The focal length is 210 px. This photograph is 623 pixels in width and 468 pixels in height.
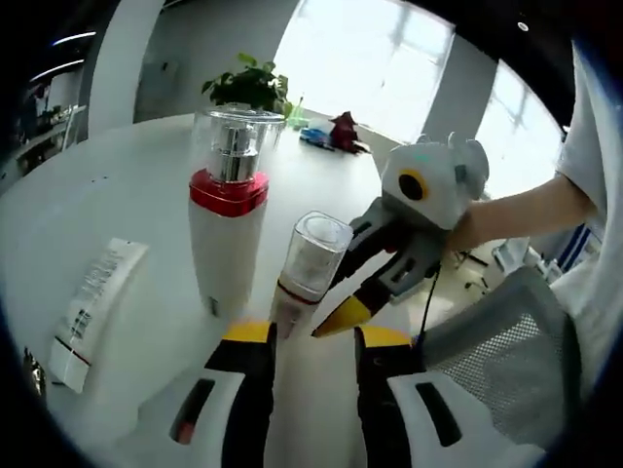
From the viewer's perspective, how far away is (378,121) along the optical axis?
1.968 meters

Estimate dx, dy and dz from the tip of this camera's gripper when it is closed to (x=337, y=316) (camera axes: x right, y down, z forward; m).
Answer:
(0.018, 0.011, 0.021)

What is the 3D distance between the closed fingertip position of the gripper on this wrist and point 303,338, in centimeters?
6.8

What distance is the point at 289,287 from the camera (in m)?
0.114

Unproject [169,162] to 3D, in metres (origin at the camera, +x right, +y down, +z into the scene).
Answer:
(-0.338, -0.166, 0.368)

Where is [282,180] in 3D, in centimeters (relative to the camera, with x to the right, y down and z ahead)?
(-7.4, -11.8, 44.2)

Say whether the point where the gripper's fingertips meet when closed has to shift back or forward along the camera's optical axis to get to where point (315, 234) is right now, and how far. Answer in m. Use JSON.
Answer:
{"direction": "back", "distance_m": 0.022}

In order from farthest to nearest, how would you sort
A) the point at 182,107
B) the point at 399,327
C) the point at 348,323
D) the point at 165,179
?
the point at 182,107
the point at 165,179
the point at 399,327
the point at 348,323

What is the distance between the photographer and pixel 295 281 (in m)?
0.111

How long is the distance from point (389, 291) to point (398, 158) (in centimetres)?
10.0

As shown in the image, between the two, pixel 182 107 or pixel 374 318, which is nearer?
pixel 374 318

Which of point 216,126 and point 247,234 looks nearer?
point 216,126

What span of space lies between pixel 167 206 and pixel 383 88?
2.336 m

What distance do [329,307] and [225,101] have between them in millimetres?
829

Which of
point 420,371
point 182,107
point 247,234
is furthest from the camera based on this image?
point 182,107

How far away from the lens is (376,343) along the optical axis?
3.39 inches

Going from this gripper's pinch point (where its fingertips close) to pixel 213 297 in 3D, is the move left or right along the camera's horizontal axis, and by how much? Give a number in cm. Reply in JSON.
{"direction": "left", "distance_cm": 7.2}

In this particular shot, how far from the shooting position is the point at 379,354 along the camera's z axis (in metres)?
0.076

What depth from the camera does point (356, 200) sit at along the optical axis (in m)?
0.483

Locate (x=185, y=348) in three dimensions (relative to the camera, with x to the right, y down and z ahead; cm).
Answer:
(-10.8, 9.4, 12.6)

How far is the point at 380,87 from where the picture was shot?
1.742 m

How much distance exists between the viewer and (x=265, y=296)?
0.653ft

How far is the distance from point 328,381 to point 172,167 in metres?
0.471

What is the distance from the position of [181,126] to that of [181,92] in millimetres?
2254

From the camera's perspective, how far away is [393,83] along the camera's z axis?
5.510 feet

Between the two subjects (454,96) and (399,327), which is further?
(454,96)

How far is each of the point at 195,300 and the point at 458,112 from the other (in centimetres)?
264.1
